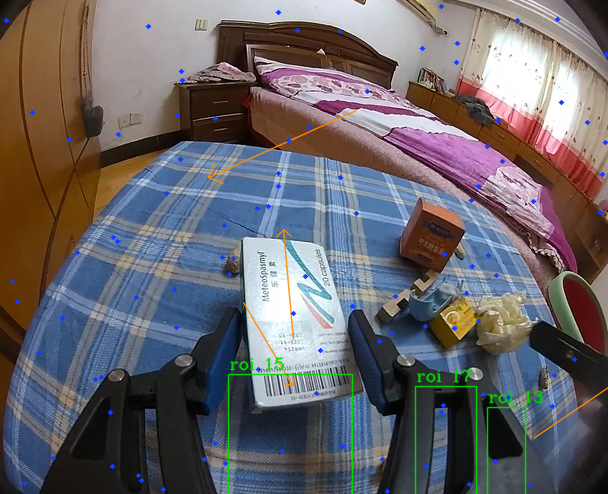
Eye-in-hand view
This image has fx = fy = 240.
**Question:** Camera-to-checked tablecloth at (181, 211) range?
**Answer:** 20.5cm

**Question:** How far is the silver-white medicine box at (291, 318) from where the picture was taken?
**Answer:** 10.7cm

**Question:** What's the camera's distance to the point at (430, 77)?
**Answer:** 246.1cm

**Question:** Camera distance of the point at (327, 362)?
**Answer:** 9.7cm

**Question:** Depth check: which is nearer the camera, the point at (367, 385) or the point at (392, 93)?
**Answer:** The point at (367, 385)

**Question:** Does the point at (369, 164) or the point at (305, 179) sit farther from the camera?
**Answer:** The point at (369, 164)

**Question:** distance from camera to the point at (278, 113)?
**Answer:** 118.5cm

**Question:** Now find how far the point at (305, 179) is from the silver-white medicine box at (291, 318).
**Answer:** 21.1cm

